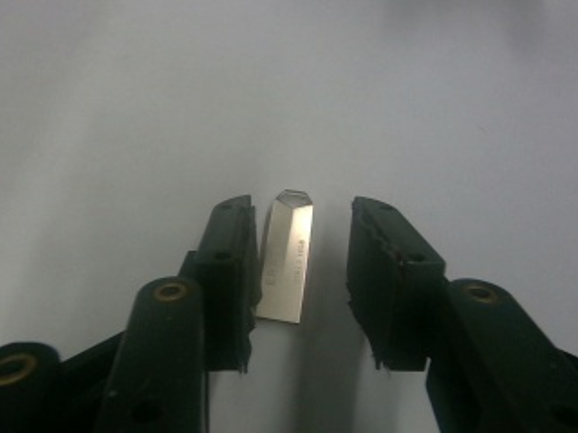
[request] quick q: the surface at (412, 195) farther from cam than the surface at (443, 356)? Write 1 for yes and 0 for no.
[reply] 1
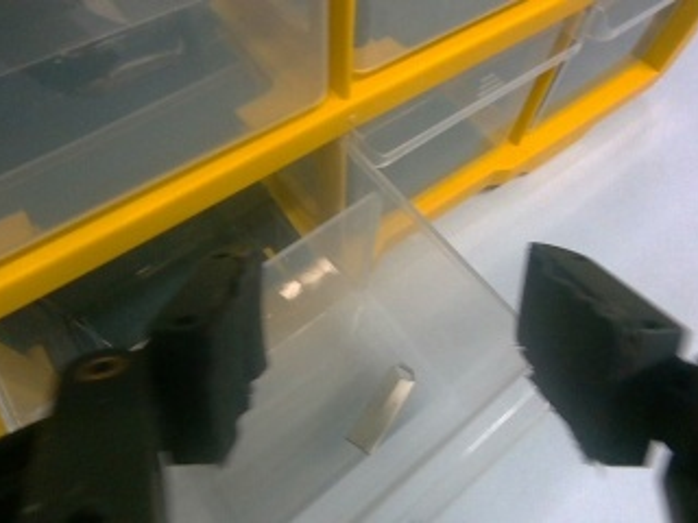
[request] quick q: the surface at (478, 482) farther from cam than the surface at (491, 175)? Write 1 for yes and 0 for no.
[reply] 0
